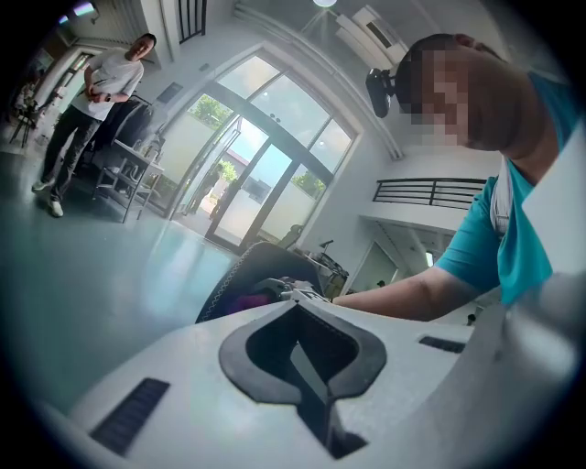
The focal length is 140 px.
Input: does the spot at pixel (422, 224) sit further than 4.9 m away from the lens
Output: no
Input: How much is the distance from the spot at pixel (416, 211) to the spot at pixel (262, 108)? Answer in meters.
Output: 3.86 m
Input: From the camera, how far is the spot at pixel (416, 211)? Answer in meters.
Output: 2.25 m
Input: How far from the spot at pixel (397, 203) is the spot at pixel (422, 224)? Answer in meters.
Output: 0.80 m
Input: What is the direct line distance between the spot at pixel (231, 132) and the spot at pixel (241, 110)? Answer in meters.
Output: 0.50 m
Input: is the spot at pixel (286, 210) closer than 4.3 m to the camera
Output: yes
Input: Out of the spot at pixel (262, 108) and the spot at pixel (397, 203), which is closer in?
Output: the spot at pixel (262, 108)
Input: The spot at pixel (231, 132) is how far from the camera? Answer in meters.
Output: 2.38 m
